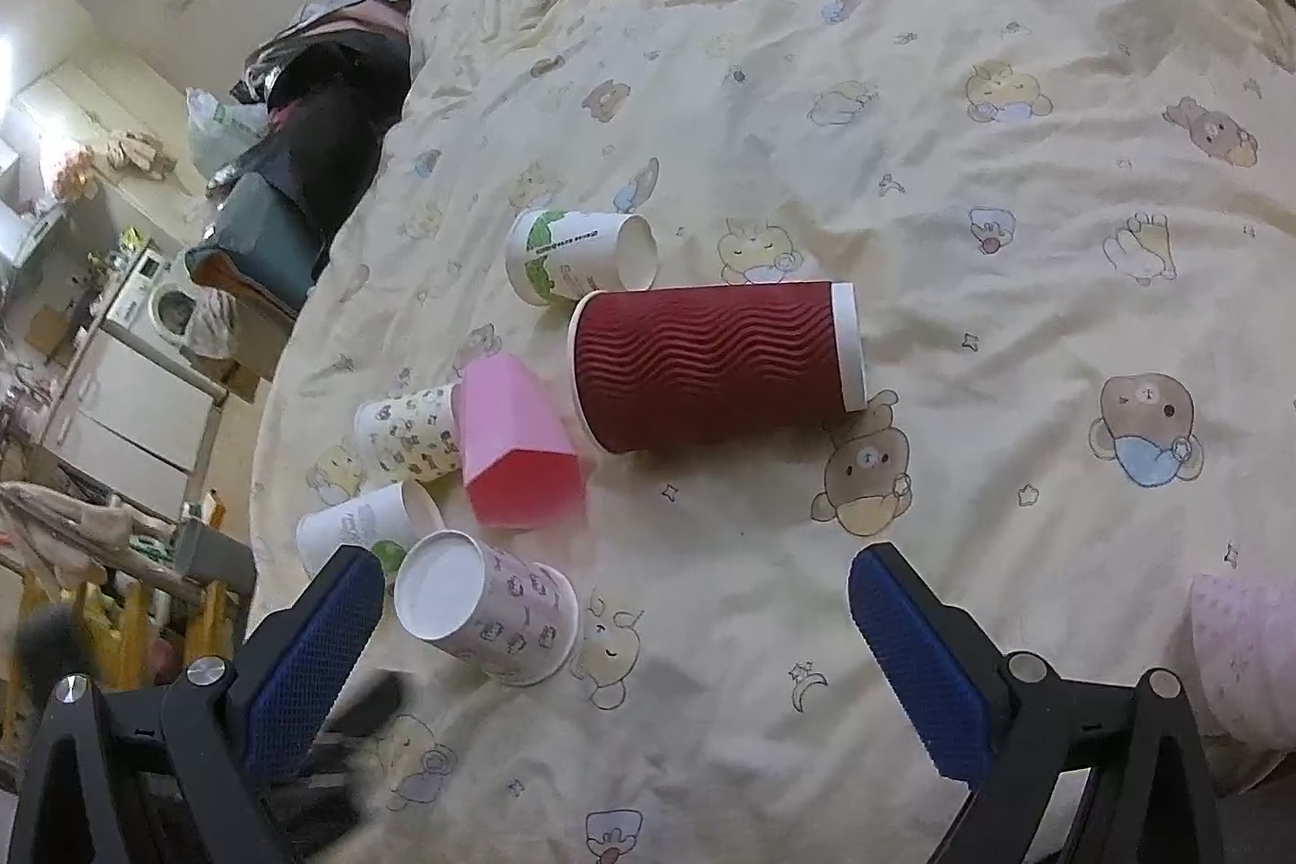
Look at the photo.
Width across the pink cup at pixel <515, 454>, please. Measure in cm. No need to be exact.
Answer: 6 cm
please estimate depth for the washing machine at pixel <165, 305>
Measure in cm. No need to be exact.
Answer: 224 cm
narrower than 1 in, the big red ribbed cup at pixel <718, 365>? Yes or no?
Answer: no
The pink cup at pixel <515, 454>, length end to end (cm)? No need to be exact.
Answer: 11 cm
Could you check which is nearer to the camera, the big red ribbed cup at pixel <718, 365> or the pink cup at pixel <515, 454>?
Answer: the big red ribbed cup
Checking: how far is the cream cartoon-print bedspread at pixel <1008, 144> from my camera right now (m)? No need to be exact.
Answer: 0.25 m
